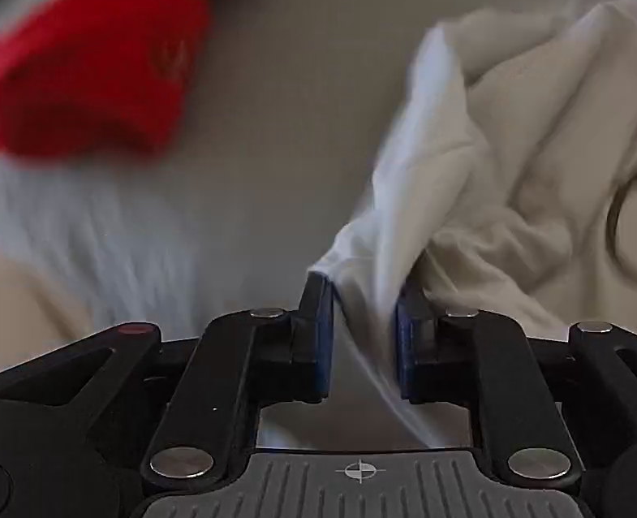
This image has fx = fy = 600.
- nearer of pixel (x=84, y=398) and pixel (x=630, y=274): Pixel (x=84, y=398).
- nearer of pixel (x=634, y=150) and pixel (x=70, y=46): Pixel (x=634, y=150).
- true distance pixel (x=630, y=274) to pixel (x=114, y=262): 26.3 centimeters.
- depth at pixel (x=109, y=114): 30.3 centimeters.
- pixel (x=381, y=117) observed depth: 29.3 centimeters.
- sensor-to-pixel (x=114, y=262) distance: 32.8 centimeters.
